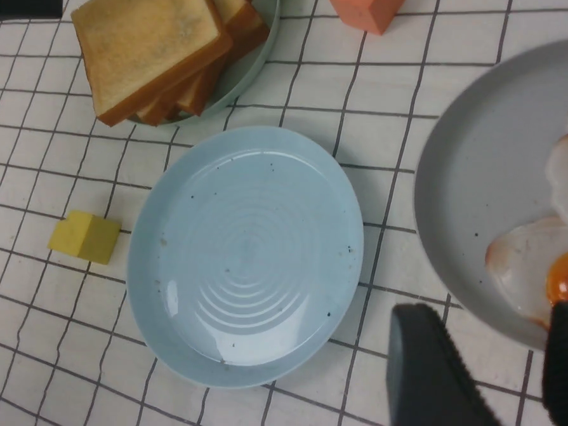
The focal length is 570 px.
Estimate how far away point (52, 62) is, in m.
0.611
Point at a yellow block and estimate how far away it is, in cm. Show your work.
Location: (84, 236)
Endpoints: (56, 226), (114, 245)
Span in the image = √((114 - 56)² + (245 - 226)²) = 61 px
Physical span ≈ 4.9 cm
Depth = focal length · physical span / span in the image = 570 · 4.9 / 61 = 45.8 cm
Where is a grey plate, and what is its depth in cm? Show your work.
Location: (481, 183)
Endpoints: (461, 304), (566, 40)
Span in the image = √((566 - 461)² + (304 - 40)²) = 284 px
Physical span ≈ 16.9 cm
Depth = focal length · physical span / span in the image = 570 · 16.9 / 284 = 33.9 cm
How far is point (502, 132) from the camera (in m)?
0.359
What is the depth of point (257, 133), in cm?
43.0
